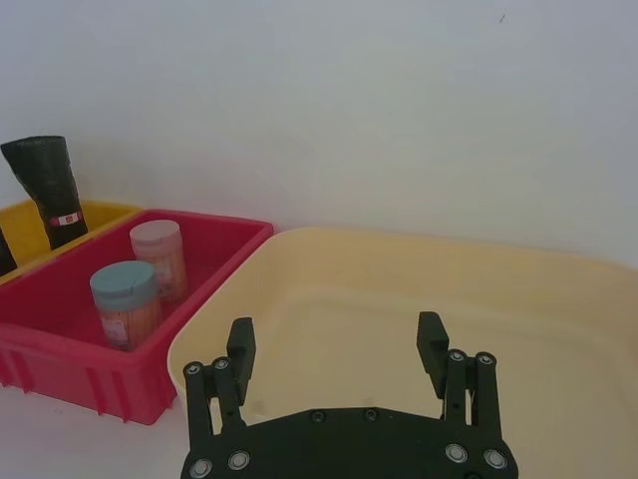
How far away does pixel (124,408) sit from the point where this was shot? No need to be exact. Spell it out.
Twenty-seven centimetres

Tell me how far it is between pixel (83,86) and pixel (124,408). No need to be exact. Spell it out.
Thirty-eight centimetres

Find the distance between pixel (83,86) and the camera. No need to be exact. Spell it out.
Forty-five centimetres

